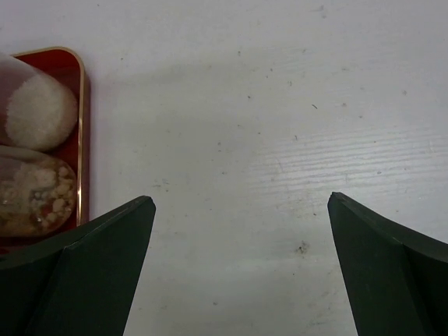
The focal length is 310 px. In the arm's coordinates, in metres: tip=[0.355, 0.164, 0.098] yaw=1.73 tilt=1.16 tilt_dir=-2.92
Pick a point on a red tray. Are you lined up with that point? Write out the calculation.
Red tray: at (82, 112)
Spot straight below the gripper: (259, 216)
Gap right in the image ≈ -0.133 m
Gap up in the image ≈ 0.080 m
Image right, in the arm's axes = (cos(yaw), sin(yaw)) = (cos(1.73), sin(1.73)) = (-0.159, 0.987)
Image up, in the arm's axes = (-sin(yaw), cos(yaw)) = (-0.987, -0.159)
Move = gap right × image right + gap up × image up = -0.133 × (-0.159, 0.987) + 0.080 × (-0.987, -0.159) = (-0.058, -0.144) m
New position = tip + move = (0.355, 0.164) + (-0.058, -0.144) = (0.297, 0.020) m
Distance to move = √((-0.058)² + (-0.144)²) = 0.155 m
Lined up (within 0.02 m)? 0.155 ≥ 0.02, so no
